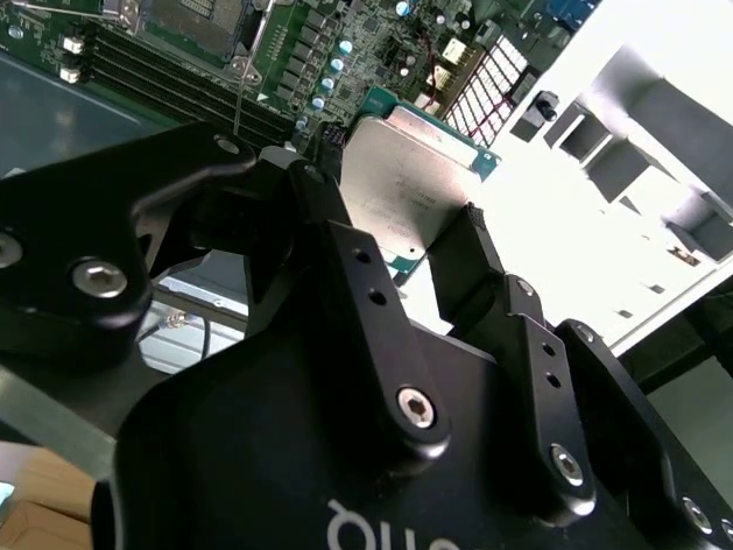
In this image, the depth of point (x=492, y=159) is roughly 0.149 metres.
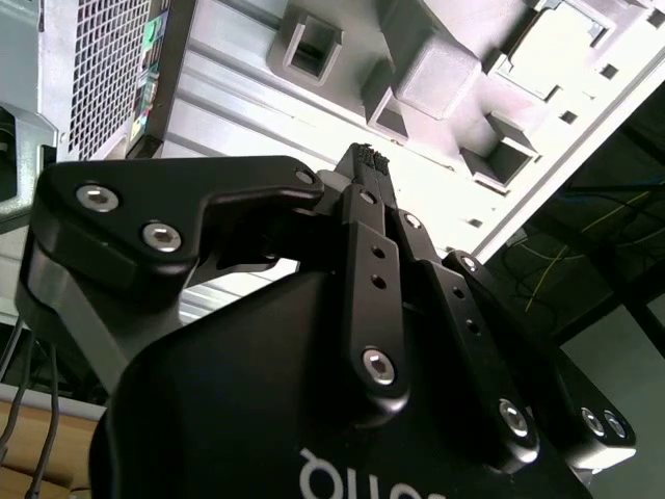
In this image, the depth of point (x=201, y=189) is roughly 0.092 metres.
